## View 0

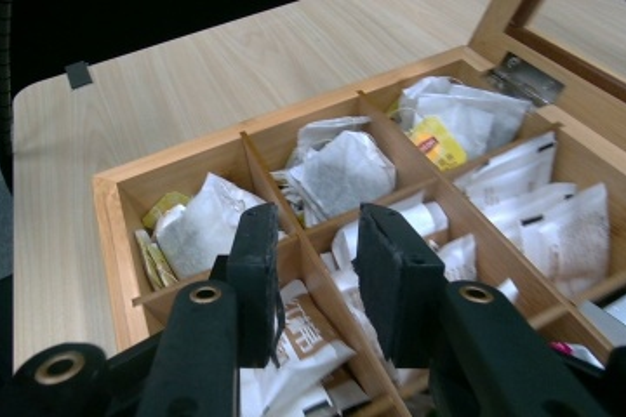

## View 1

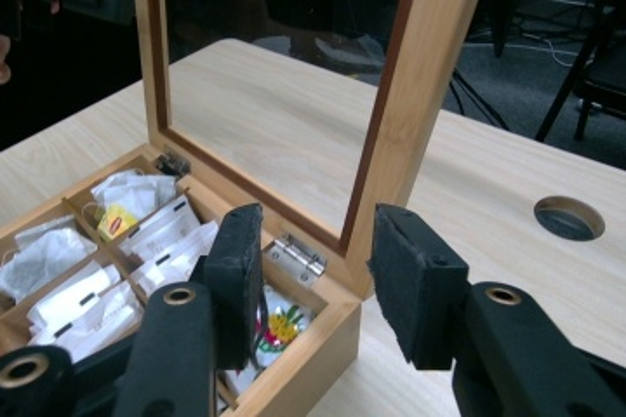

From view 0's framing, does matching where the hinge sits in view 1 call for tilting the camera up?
yes
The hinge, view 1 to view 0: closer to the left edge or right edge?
right edge
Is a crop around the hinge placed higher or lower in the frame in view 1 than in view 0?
lower
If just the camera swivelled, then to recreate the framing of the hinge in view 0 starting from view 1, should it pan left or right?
left
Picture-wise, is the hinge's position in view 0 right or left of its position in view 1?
right
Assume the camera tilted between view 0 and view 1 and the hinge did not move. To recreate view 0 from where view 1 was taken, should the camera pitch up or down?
down
